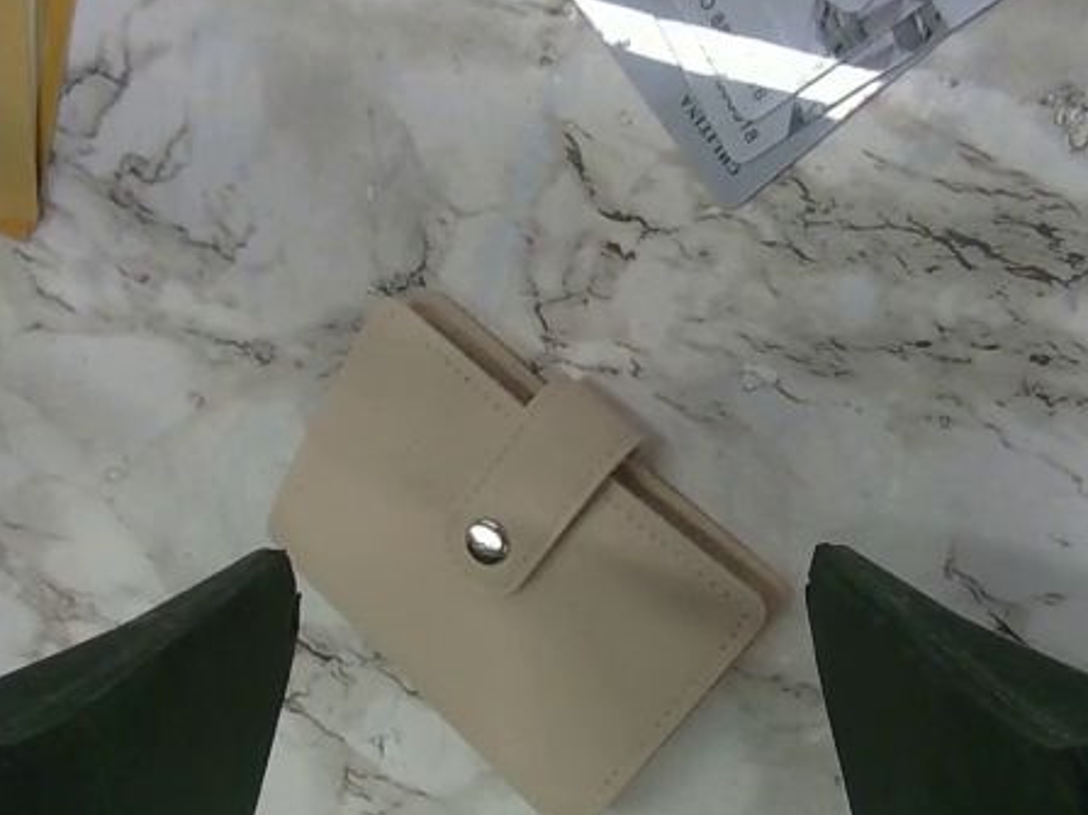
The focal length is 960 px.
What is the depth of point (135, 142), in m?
0.25
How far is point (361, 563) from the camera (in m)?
0.22
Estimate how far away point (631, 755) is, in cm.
19.8
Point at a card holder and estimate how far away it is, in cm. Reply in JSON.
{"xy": [475, 509], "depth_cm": 20.2}
